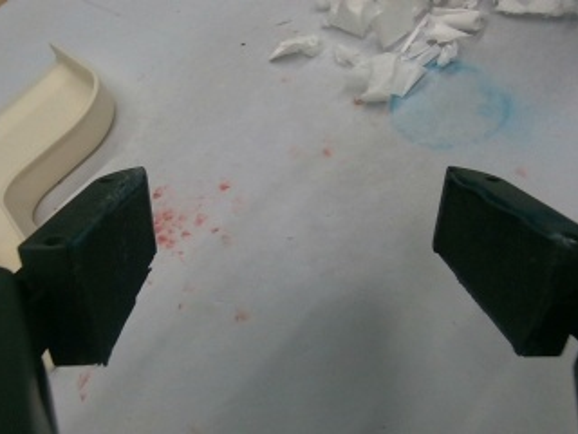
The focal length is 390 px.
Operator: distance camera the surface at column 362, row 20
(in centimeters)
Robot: I'd estimate 20 centimeters.
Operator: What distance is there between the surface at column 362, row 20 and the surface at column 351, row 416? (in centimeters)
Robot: About 18 centimeters apart.
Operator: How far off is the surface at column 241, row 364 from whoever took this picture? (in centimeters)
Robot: Somewhere near 13 centimeters.
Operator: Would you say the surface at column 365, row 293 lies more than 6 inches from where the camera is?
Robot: No.
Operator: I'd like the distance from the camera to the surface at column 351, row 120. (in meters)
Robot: Estimated at 0.17 meters.
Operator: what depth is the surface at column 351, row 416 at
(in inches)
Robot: 4 inches.
